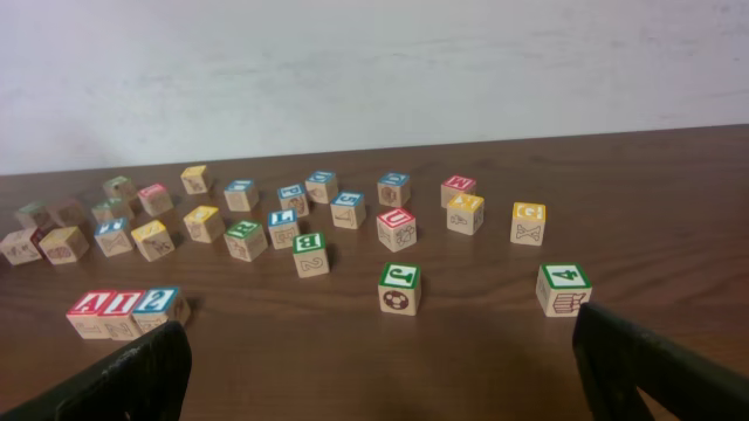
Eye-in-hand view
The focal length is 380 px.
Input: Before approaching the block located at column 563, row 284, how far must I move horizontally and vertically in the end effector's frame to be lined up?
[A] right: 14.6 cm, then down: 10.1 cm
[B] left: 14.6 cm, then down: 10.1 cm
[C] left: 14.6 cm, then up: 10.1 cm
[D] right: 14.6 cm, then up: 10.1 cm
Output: A
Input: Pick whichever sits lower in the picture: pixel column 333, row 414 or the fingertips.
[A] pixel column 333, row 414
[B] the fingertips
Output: A
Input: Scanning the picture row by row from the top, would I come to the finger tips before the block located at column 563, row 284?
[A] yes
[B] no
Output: B
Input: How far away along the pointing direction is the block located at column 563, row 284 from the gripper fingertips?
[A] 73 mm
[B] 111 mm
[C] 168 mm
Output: C
